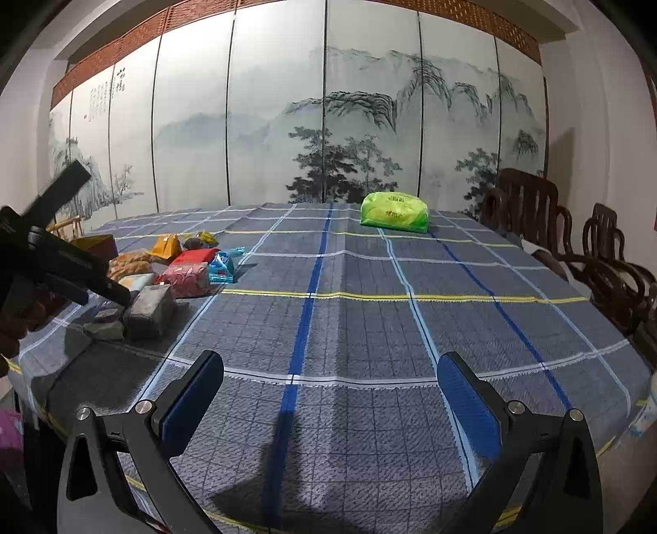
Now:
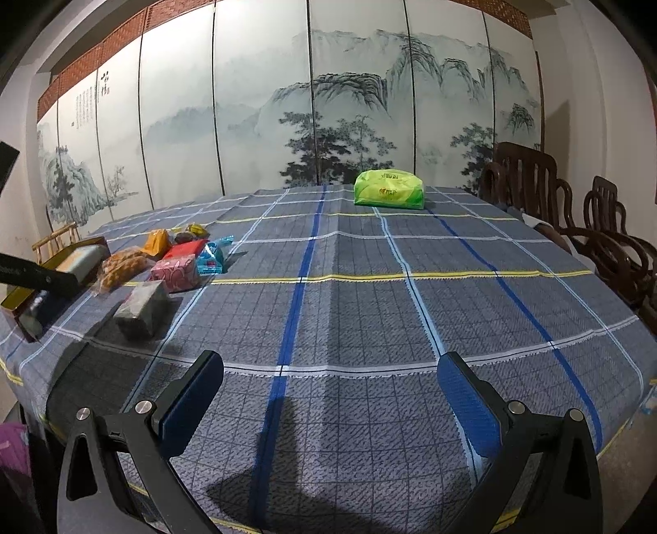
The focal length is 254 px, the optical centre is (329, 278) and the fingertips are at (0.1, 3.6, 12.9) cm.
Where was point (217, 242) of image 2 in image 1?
[229, 252]
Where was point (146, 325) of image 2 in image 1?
[157, 328]
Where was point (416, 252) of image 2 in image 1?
[419, 275]
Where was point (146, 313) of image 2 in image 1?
[156, 315]
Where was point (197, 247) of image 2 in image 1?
[208, 256]
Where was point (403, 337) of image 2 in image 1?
[405, 353]
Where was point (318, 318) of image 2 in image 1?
[327, 332]
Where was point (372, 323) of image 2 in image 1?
[378, 339]
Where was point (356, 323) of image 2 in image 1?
[363, 339]
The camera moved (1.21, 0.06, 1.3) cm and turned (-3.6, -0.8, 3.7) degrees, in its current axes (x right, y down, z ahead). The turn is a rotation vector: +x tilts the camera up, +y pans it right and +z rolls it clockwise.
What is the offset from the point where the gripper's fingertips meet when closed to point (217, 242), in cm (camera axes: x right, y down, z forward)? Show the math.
Same point in image 1: (229, 252)
Lens distortion: too large to triangulate
Depth by eye ≈ 28.4 cm
Right of the camera ≈ -13.5 cm
Down from the camera ≈ -4.3 cm
Offset = (right, down, depth) − fingertips = (-13.5, -4.3, 28.4) − (0.1, 3.6, 12.9) = (-13.6, -7.9, 15.5) cm
If I closed now, would that point be between the fingertips? no
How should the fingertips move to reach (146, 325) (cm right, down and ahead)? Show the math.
Same point in image 1: (157, 328)
Lens distortion: too large to triangulate
Depth by eye ≈ 16.7 cm
Right of the camera ≈ -15.2 cm
Down from the camera ≈ 4.0 cm
Offset = (right, down, depth) − fingertips = (-15.2, 4.0, 16.7) − (0.1, 3.6, 12.9) = (-15.3, 0.4, 3.8) cm
If I closed now, would that point be between the fingertips? no
